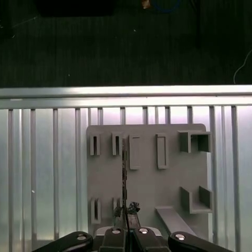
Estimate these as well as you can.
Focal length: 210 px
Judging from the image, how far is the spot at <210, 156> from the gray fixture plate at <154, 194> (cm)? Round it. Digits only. 12
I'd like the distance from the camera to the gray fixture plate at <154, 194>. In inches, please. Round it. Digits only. 14
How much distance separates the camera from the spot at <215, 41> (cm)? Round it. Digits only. 123
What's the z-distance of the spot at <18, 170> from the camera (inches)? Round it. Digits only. 14
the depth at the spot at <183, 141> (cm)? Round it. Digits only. 35
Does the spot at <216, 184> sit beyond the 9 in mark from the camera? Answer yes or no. yes
